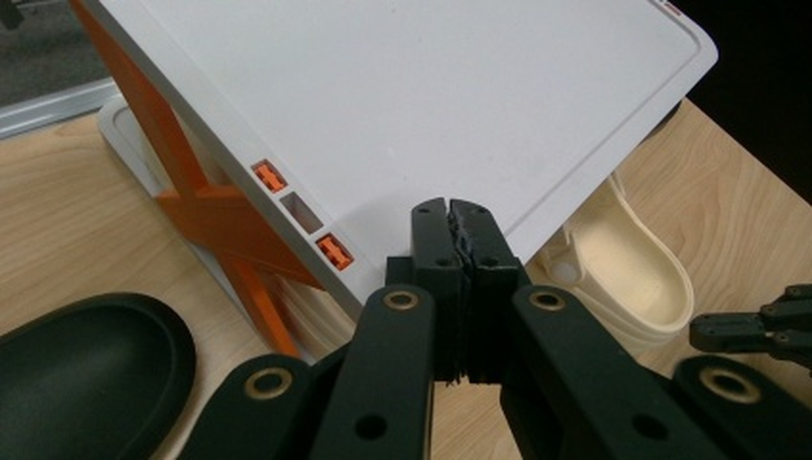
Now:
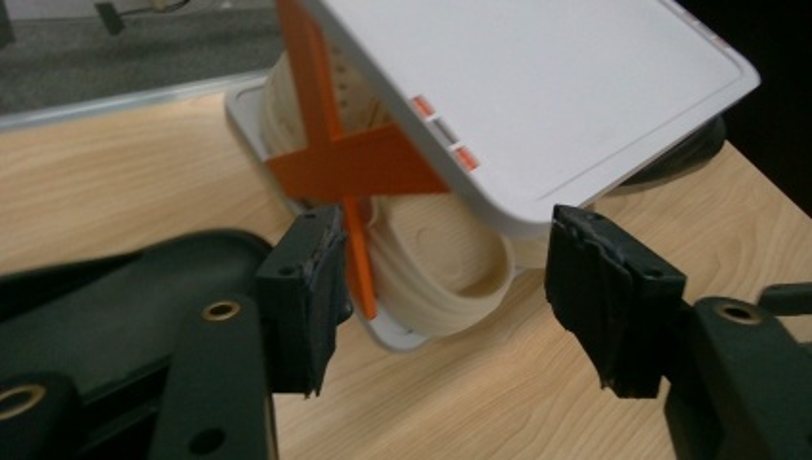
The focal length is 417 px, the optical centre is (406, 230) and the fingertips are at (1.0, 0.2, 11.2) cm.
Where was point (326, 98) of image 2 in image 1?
[177, 144]
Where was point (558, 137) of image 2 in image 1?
[471, 183]
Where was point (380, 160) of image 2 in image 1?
[248, 229]
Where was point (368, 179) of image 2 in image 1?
[249, 246]
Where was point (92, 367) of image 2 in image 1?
out of view
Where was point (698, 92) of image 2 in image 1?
[649, 82]
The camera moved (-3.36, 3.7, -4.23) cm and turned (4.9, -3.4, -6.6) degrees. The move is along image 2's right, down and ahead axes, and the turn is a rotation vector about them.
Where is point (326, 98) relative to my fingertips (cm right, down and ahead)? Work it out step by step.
In image 1: (177, 144)
Lens distortion: small
Without the rotation = (177, 144) rotated by (-4.9, 3.4, 6.6) degrees = (220, 159)
Shift in x = 220 - 326 = -106 px
Pixels from centre = 220 - 406 = -186 px
Depth = (focal length * move right - pixels from centre * move ahead) / shift = (417 * (-3.36) - (-186) * (-4.23)) / (-106) = (-1401.12 - 786.78) / (-106) = -2187.9 / (-106) = 20.6 cm
Right of the camera = (x - centre x) * depth / focal length = (326 - 406) * 20.6 / 417 = -4.0 cm
Down from the camera = (y - centre y) * depth / focal length = (98 - 230) * 20.6 / 417 = -6.5 cm
From the fingertips = (right, down, depth) - fingertips = (-4.0, -6.5, 20.6) - (1.0, 0.2, 11.2) = (-5.0, -6.7, 9.4) cm
Between the fingers? no
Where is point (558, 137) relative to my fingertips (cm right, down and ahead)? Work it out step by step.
In image 1: (471, 183)
Lens distortion: small
Without the rotation = (471, 183) rotated by (-4.9, 3.4, 6.6) degrees = (499, 228)
Shift in y = 228 - 137 = 91 px
Pixels from centre = 228 - 230 = -2 px
Depth = (focal length * move down - pixels from centre * move ahead) / shift = (417 * 3.7 - (-2) * (-4.23)) / 91 = (1542.9 - 8.46) / 91 = 1534.44 / 91 = 16.9 cm
Right of the camera = (x - centre x) * depth / focal length = (558 - 406) * 16.9 / 417 = 6.2 cm
Down from the camera = (y - centre y) * depth / focal length = (137 - 230) * 16.9 / 417 = -3.8 cm
From the fingertips = (right, down, depth) - fingertips = (6.2, -3.8, 16.9) - (1.0, 0.2, 11.2) = (5.2, -4.0, 5.7) cm
Between the fingers? no
